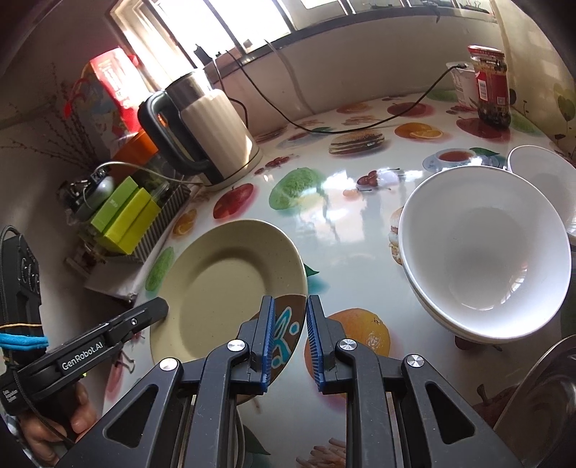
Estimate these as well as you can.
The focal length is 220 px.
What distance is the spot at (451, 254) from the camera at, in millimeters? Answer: 111 millimeters
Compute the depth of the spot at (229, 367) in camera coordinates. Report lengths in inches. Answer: 2.5 inches
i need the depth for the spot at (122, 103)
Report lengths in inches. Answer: 14.7 inches
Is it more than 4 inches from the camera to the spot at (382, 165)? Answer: yes
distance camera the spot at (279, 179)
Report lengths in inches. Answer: 13.2 inches
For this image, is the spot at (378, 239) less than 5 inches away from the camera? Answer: no
